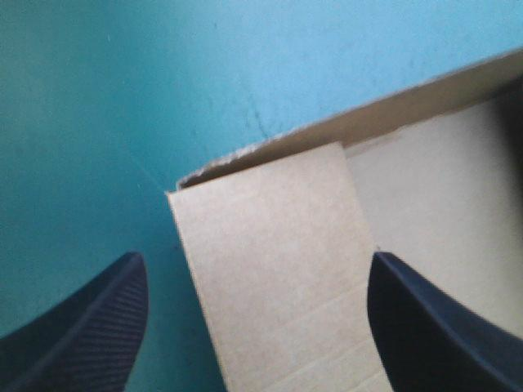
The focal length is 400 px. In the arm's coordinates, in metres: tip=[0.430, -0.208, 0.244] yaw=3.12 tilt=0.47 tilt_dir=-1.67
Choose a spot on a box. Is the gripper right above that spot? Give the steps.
Box: pixel (411, 175)
Spot straight below the gripper: (252, 245)
Error right in the image ~ 0.114 m
Error up in the image ~ 0.045 m
Image right, in the arm's axes = (cos(yaw), sin(yaw)) = (cos(3.12), sin(3.12)) = (-1.000, 0.022)
Image up, in the arm's axes = (-sin(yaw), cos(yaw)) = (-0.022, -1.000)
Move = error right * image right + error up * image up = 0.114 * (-1.000, 0.022) + 0.045 * (-0.022, -1.000) = (-0.115, -0.042) m
Target = tip + move = (0.430, -0.208) + (-0.115, -0.042) = (0.315, -0.250) m
Distance to move = sqrt((-0.115)**2 + (-0.042)**2) = 0.122 m
Lined up (within 0.02 m)? 0.122 >= 0.02, so no
